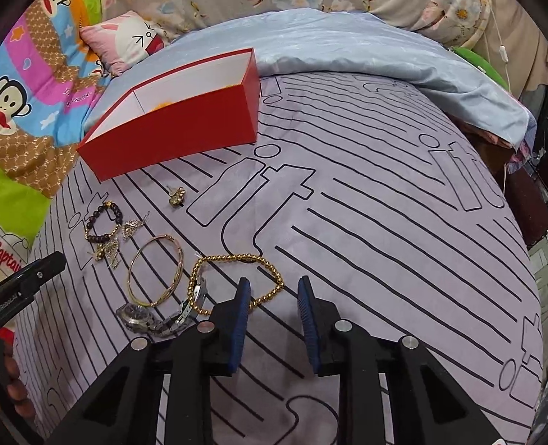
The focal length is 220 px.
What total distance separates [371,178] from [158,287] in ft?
0.621

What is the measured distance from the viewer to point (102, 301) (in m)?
0.145

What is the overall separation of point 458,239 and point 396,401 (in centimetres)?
13.8

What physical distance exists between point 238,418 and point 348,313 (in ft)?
0.308

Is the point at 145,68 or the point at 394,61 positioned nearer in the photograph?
the point at 394,61

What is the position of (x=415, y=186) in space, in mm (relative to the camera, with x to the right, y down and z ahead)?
(119, -31, 159)

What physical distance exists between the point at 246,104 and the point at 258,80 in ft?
0.479

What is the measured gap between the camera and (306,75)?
0.307 metres

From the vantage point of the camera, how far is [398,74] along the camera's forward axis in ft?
0.943

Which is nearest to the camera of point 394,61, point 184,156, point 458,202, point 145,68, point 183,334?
point 183,334

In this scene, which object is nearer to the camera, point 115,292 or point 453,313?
point 453,313

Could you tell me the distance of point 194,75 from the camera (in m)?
0.291

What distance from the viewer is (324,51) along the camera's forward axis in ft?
1.009

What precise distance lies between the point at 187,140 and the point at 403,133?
0.750 ft

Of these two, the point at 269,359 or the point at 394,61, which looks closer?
the point at 269,359

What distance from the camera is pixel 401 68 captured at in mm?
277

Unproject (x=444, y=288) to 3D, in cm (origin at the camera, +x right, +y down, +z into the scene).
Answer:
(11.5, 4.3, 11.3)

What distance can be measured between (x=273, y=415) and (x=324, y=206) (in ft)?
0.478

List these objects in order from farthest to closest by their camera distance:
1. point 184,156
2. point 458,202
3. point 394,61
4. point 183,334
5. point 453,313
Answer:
point 394,61
point 184,156
point 458,202
point 453,313
point 183,334

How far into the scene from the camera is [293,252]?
14.7 centimetres

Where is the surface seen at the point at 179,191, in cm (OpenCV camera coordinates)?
(-8.5, -2.8, 18.7)

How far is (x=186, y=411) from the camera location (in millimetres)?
38

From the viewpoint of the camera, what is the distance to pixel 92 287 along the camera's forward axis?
15.3 cm
